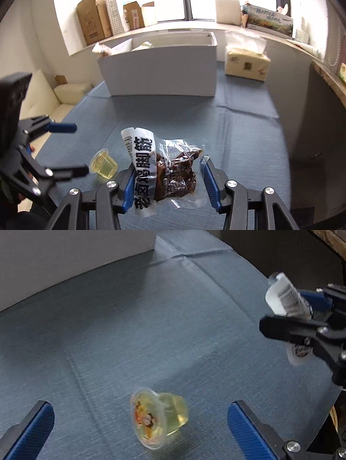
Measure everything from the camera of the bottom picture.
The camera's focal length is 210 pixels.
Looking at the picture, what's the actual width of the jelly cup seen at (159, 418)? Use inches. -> 1.6 in.
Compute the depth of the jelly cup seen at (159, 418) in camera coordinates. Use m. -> 0.133 m.
